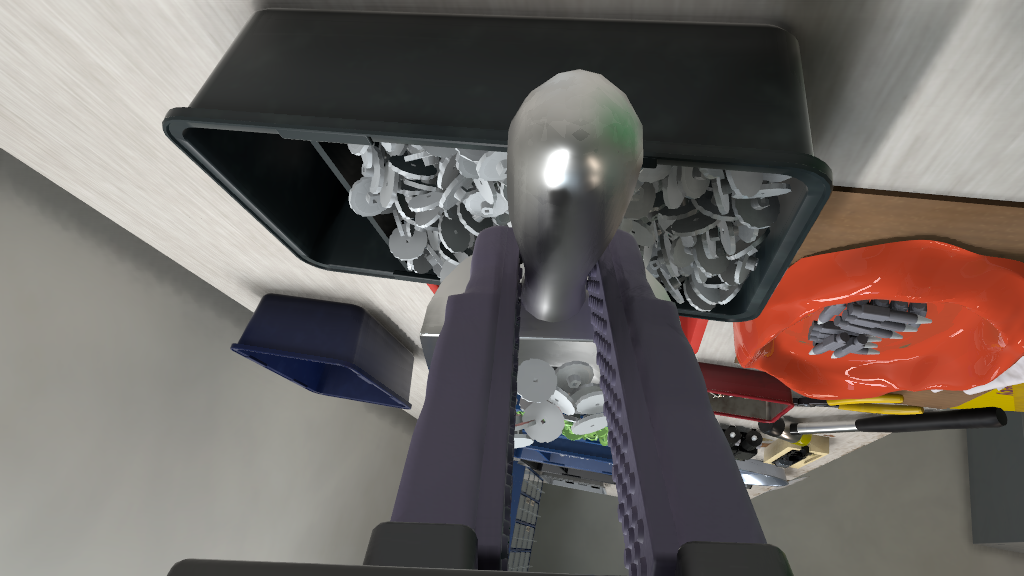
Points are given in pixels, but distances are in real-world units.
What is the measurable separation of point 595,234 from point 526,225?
0.012 metres

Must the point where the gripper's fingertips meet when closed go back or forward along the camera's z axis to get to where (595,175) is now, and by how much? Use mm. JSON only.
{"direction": "back", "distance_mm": 75}

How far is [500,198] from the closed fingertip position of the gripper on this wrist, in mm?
98

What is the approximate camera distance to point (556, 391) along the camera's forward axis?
27.1 centimetres

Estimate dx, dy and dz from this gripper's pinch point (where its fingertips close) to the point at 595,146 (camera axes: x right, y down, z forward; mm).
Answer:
(1, -12, -77)

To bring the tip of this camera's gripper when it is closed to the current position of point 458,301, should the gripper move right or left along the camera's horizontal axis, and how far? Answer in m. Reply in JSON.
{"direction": "left", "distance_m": 0.022}

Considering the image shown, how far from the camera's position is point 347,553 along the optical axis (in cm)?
117.4

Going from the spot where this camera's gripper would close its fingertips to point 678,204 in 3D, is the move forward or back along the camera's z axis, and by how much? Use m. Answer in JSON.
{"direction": "forward", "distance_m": 0.060}

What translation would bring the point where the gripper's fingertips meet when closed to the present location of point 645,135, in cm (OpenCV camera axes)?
(3.1, -4.0, 3.3)

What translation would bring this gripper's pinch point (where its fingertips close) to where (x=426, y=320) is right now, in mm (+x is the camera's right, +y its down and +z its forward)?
(-34, 17, 4)

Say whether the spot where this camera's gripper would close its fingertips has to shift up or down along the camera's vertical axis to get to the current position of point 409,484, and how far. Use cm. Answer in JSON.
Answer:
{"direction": "down", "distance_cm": 3.4}

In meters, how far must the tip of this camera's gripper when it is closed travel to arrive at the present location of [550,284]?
0.026

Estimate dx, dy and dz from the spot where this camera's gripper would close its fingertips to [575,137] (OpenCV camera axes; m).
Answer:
(-0.002, -0.013, -0.078)

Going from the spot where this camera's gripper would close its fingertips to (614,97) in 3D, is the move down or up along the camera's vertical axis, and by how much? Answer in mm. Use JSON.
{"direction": "up", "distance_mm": 20}

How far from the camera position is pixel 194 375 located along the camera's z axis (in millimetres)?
724

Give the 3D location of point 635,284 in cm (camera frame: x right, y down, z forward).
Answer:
(2.6, -0.1, 13.5)

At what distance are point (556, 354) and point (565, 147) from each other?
0.635 ft

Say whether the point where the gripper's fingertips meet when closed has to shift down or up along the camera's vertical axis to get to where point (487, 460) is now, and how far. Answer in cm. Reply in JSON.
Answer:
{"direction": "down", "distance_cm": 3.2}

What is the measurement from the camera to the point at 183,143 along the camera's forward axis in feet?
0.807
